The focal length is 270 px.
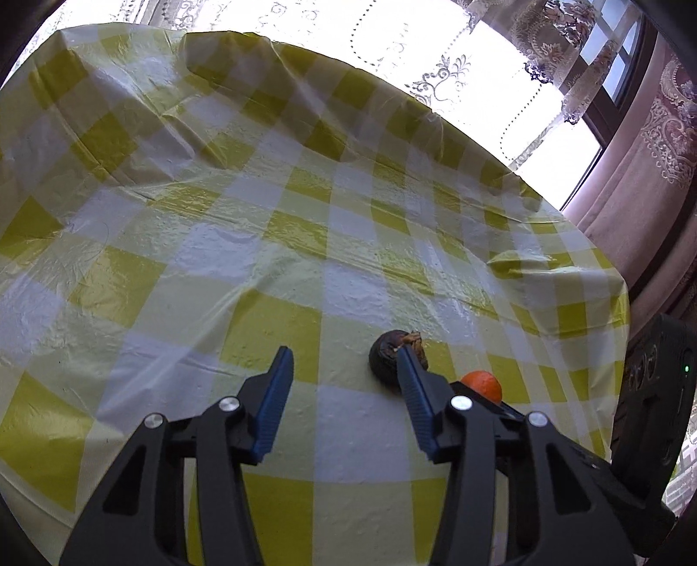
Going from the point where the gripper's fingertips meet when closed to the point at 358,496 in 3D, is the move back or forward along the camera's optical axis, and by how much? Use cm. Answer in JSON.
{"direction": "back", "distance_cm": 2.3}

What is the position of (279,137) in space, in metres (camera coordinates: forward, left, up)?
(0.334, 0.099, 0.214)

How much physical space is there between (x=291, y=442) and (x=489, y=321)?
25.7cm

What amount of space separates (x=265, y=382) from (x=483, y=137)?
588mm

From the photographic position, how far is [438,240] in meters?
0.377

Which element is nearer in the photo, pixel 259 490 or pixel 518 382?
pixel 259 490

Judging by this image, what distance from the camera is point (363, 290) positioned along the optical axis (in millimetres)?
224

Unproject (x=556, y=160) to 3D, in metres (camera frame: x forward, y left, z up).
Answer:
(0.455, -0.509, 0.309)

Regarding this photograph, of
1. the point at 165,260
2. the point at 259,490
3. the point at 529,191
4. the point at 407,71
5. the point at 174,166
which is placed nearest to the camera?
the point at 259,490

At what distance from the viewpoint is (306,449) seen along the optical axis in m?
0.117

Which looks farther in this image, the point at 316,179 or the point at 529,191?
the point at 529,191

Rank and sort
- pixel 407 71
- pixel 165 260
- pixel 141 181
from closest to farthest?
pixel 165 260
pixel 141 181
pixel 407 71

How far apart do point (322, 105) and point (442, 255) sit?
0.297 metres

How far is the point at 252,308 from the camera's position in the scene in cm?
16.4

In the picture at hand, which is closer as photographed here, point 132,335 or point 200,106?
point 132,335

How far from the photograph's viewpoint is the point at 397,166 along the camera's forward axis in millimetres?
424

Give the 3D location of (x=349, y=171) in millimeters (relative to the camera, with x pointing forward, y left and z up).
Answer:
(377, -2, 173)

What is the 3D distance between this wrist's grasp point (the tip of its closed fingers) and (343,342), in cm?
4.6

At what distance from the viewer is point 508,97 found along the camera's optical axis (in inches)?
14.45

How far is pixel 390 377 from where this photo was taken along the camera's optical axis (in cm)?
16.2

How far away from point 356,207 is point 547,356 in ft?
1.125

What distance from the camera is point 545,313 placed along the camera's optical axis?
13.97 inches

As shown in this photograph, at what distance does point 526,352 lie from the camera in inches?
10.78

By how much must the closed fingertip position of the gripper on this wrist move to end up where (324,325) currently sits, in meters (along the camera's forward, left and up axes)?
(0.050, 0.015, 0.009)

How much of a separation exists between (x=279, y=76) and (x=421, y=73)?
0.818 feet

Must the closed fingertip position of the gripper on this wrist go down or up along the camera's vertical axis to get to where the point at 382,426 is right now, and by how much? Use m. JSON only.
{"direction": "down", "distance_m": 0.048}

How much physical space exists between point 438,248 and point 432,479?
296 mm
